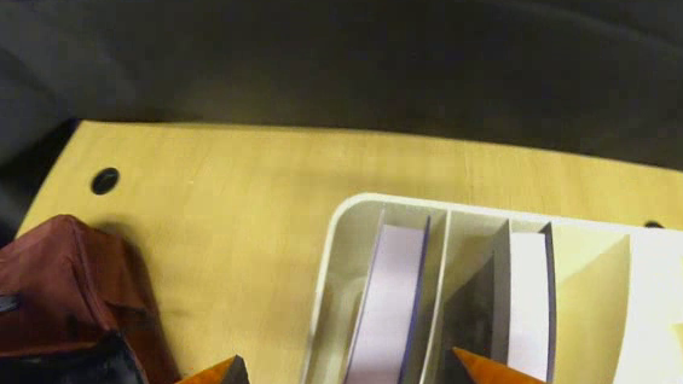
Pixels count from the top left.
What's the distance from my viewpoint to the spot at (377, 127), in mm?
approximately 518 mm

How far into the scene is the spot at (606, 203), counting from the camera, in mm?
approximately 481 mm

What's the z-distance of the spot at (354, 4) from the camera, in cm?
approximately 28.3 cm

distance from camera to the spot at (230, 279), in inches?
approximately 17.5 in

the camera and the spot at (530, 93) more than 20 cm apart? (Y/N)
Y

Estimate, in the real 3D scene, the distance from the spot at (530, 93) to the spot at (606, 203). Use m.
approximately 0.264 m

